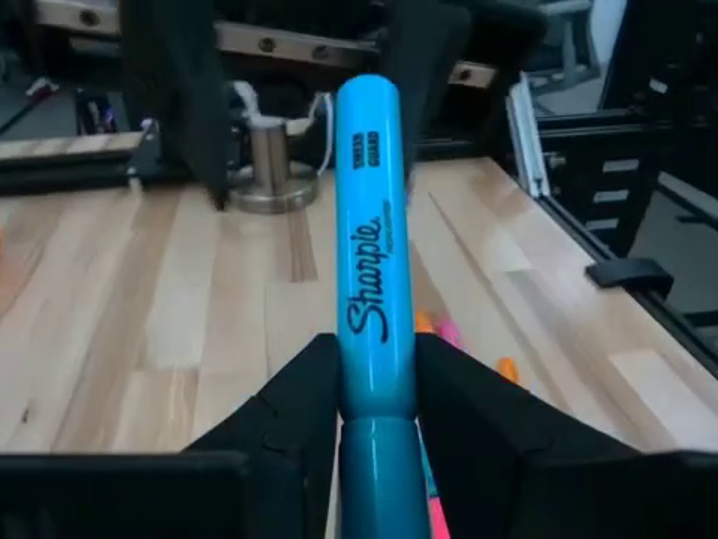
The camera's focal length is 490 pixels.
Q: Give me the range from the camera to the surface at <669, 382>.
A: 304 mm.
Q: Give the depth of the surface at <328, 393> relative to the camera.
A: 79 mm.
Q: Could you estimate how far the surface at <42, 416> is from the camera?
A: 279 mm.
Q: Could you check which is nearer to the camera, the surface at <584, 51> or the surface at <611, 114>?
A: The surface at <611, 114>.
